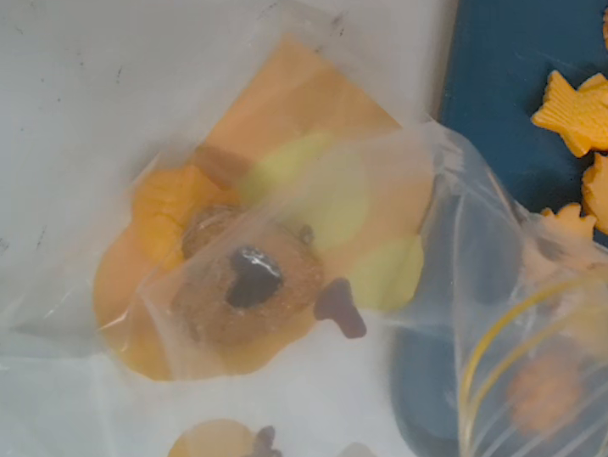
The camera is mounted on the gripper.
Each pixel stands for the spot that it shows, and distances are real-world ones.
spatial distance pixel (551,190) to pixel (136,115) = 18 cm
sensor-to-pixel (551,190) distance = 26 cm
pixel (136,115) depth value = 24 cm
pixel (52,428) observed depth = 24 cm
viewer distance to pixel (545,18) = 26 cm
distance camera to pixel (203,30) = 24 cm
